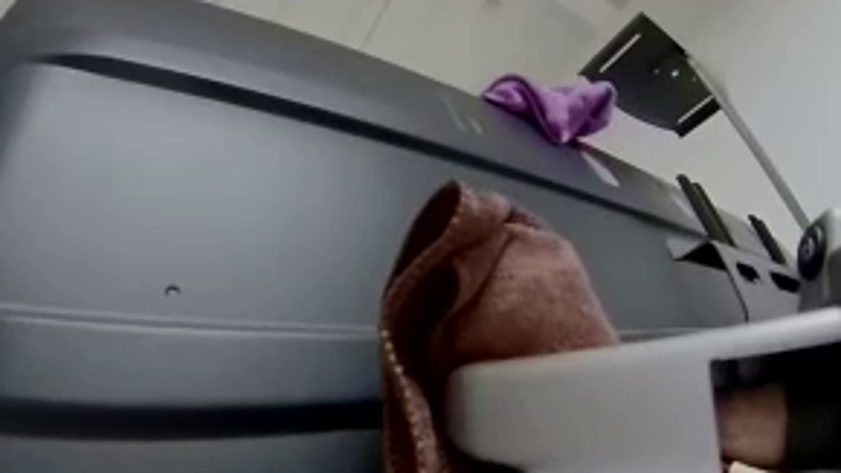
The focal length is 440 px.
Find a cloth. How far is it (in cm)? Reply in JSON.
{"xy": [477, 309], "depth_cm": 12.2}
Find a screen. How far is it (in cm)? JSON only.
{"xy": [102, 326], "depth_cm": 10.6}
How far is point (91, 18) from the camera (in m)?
0.162
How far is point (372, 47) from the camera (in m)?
1.557
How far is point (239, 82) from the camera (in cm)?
17.8
